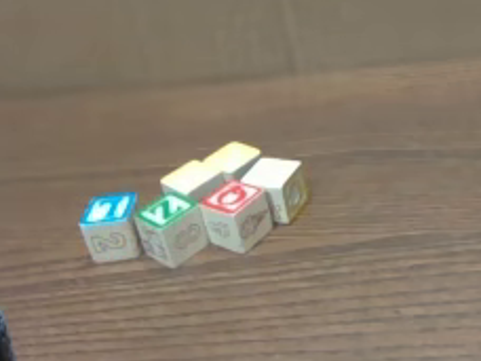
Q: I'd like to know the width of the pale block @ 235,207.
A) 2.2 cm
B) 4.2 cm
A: B)
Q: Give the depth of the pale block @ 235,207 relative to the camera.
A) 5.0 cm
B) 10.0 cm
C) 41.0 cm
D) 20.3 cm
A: C)
